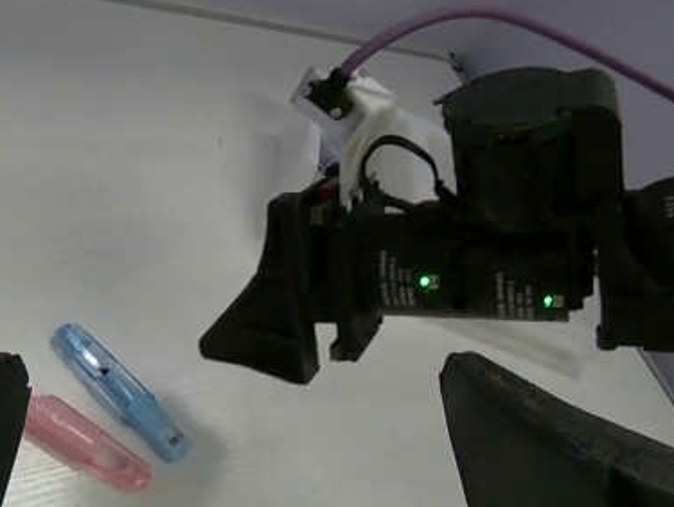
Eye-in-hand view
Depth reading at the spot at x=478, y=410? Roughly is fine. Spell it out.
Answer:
thirteen centimetres
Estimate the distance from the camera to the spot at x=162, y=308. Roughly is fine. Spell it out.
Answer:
fifty-two centimetres
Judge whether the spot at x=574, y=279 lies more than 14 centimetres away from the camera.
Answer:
yes
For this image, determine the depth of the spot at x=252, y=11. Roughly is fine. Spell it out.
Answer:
eighty-five centimetres
